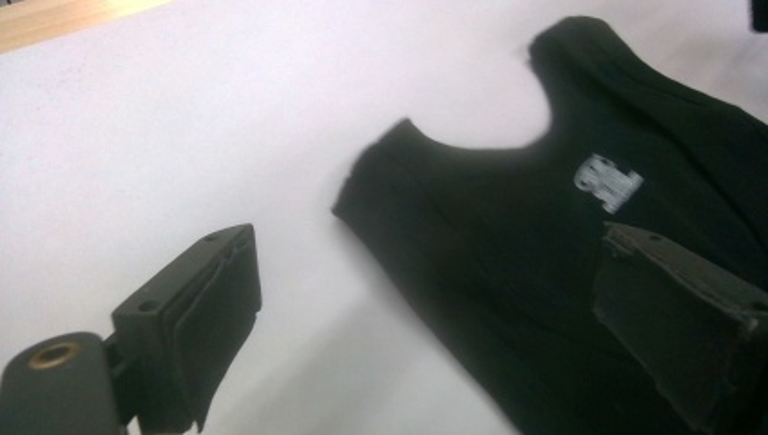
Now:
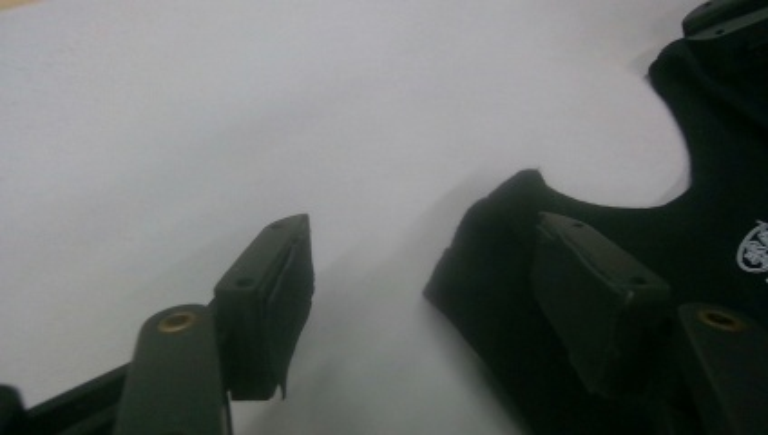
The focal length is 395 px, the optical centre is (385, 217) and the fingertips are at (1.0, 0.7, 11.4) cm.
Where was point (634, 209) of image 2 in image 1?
[500, 151]
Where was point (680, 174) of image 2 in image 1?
[542, 127]
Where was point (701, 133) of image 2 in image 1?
[564, 98]
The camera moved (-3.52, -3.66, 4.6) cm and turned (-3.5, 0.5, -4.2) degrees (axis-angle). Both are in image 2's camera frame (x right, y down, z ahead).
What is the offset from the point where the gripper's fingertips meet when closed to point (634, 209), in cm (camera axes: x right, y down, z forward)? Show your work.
In image 1: (500, 151)
Lens distortion: small
With the camera's turn undone = (500, 151) rotated by (3.5, -0.5, 4.2) degrees = (503, 135)
Disparity in x = 503 − 634 = -131 px
Pixels from centre = 503 − 385 = 118 px
Depth = (focal length × move right − pixels from centre × move ahead) ÷ disparity = (395 × (-3.52) − 118 × 4.6) ÷ (-131) = (-1390.4 − 542.8) ÷ (-131) = -1933.2 ÷ (-131) = 14.8 cm
Right of the camera = (x − centre x) × depth ÷ focal length = (634 − 385) × 14.8 ÷ 395 = 9.3 cm
Down from the camera = (y − centre y) × depth ÷ focal length = (209 − 217) × 14.8 ÷ 395 = -0.3 cm
From the fingertips = (right, down, depth) − fingertips = (9.3, -0.3, 14.8) − (1.0, 0.7, 11.4) = (8.3, -1.0, 3.4) cm
Between the fingers? no
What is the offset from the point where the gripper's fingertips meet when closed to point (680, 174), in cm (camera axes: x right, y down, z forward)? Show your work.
In image 1: (542, 127)
Lens distortion: small
With the camera's turn undone = (542, 127) rotated by (3.5, -0.5, 4.2) degrees = (547, 113)
Disparity in x = 547 − 680 = -133 px
Pixels from centre = 547 − 385 = 162 px
Depth = (focal length × move right − pixels from centre × move ahead) ÷ disparity = (395 × (-3.52) − 162 × 4.6) ÷ (-133) = (-1390.4 − 745.2) ÷ (-133) = -2135.6 ÷ (-133) = 16.1 cm
Right of the camera ≈ 12.2 cm
Down from the camera ≈ -1.7 cm
From the fingertips = (right, down, depth) − fingertips = (12.2, -1.7, 16.1) − (1.0, 0.7, 11.4) = (11.2, -2.4, 4.7) cm
Between the fingers? no
